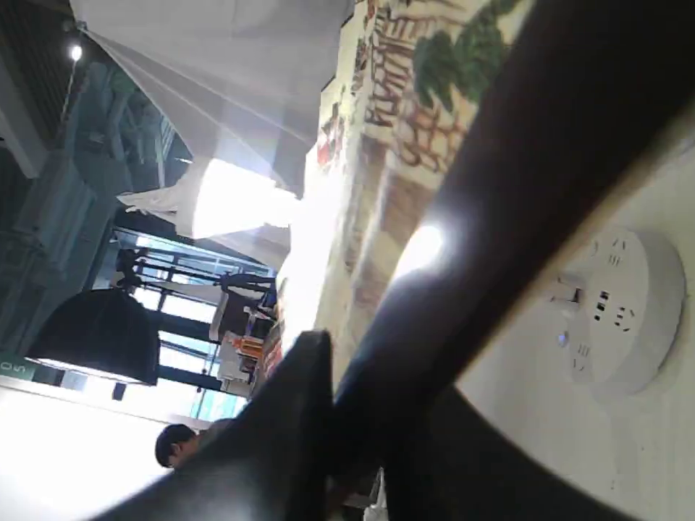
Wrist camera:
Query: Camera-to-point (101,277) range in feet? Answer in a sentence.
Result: Point (101,277) lies at roughly 17.2 ft from the camera.
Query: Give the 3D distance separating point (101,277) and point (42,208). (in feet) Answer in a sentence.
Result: The distance separating point (101,277) and point (42,208) is roughly 2.3 ft.
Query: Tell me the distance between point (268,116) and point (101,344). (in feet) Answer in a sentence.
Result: distance from point (268,116) to point (101,344) is roughly 7.3 ft
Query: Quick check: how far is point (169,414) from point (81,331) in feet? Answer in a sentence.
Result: The distance of point (169,414) from point (81,331) is about 2.6 ft.
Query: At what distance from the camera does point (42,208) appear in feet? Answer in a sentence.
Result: From the look of it, point (42,208) is 17.0 ft from the camera.
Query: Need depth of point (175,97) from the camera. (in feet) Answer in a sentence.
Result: The picture puts point (175,97) at a depth of 7.1 ft.
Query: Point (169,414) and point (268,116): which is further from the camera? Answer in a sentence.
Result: For point (169,414) versus point (268,116), the deeper object is point (169,414).
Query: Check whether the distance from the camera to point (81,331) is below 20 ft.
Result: Yes
